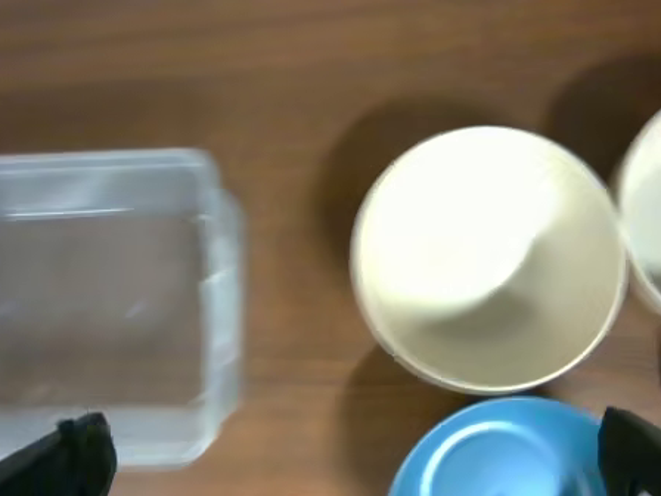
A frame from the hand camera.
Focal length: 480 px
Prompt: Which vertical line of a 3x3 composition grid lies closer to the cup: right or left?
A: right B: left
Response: A

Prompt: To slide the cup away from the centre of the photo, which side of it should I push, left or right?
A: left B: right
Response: A

